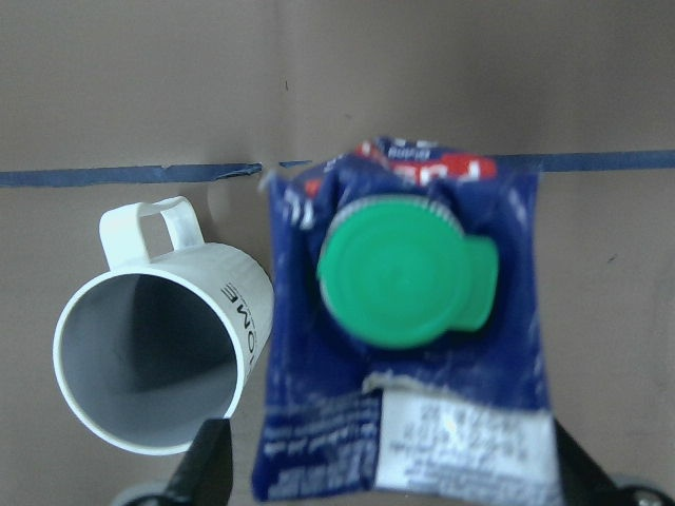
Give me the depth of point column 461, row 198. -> 5.1 in
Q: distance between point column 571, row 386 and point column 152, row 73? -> 12.3 in
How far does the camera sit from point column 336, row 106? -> 11.0 in
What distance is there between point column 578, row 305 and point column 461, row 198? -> 7.9 in
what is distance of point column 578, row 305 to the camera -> 11.5 in
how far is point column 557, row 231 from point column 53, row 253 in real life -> 12.0 in
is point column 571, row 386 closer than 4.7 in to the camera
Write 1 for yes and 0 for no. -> 0
